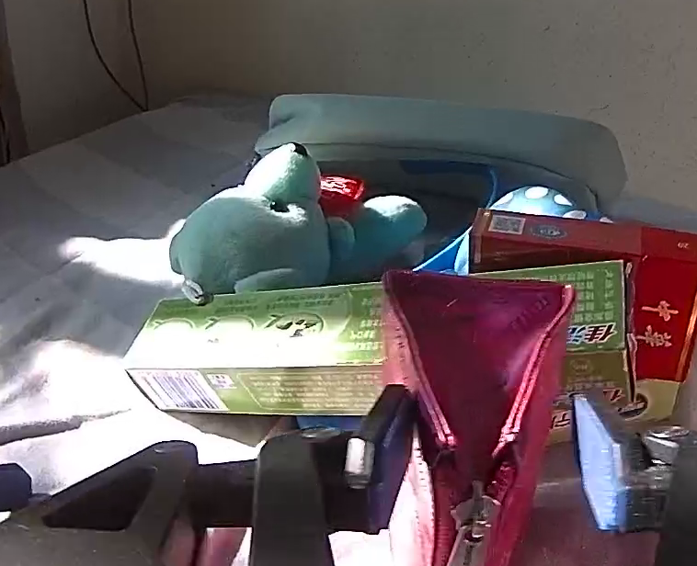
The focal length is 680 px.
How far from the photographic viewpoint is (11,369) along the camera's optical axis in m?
0.33

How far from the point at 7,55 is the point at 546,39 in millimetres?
536

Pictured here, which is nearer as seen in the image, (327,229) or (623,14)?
(327,229)

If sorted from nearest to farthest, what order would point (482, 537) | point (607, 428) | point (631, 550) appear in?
point (607, 428) < point (482, 537) < point (631, 550)

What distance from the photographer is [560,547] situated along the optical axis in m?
0.23

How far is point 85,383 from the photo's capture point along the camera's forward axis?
0.32 metres

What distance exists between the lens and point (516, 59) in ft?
1.50

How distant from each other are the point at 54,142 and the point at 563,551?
0.67 metres

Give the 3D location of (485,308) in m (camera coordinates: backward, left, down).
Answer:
(-0.148, -0.030, 0.006)

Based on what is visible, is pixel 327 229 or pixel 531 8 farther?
pixel 531 8

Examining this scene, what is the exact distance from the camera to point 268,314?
0.27 meters

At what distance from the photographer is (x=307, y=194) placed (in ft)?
1.07

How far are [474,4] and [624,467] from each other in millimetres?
428

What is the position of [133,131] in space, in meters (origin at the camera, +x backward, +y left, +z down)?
(-0.587, 0.198, -0.131)

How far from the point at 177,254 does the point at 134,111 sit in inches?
18.99

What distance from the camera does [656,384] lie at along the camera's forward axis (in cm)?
25.1

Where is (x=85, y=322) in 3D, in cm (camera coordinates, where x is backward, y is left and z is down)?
(-35.9, 14.7, 2.3)

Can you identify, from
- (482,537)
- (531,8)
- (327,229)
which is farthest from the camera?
(531,8)

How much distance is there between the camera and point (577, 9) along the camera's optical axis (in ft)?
1.35

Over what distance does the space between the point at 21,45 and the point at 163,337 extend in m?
0.51

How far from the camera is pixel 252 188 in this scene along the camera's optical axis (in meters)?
0.33

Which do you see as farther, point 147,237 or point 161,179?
point 161,179

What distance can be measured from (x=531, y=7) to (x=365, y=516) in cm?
41.7
